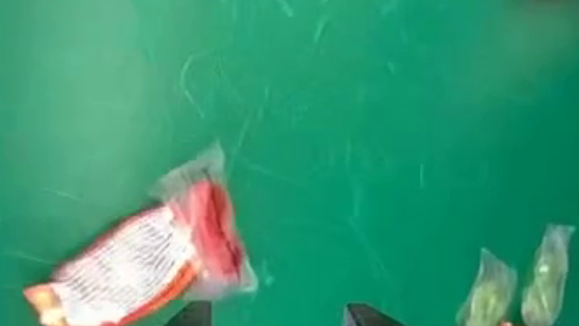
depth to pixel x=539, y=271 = 0.39 metres
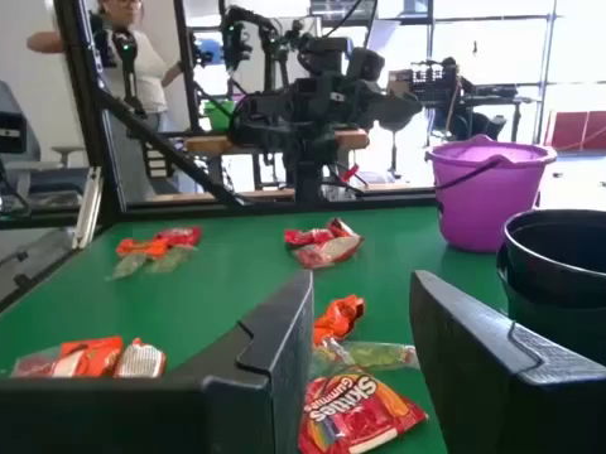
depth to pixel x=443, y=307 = 0.08 metres
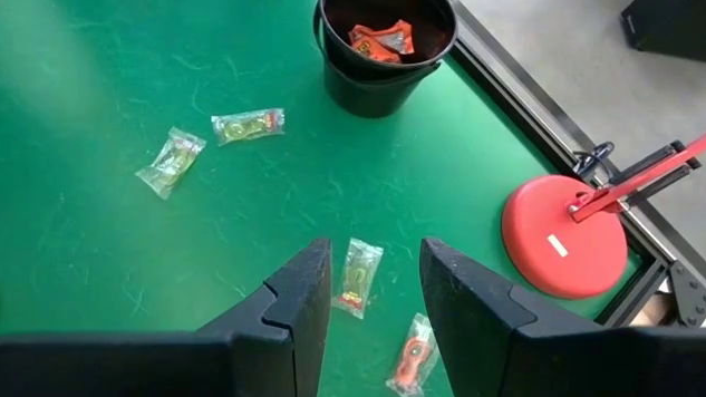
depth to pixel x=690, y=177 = 1.67 metres
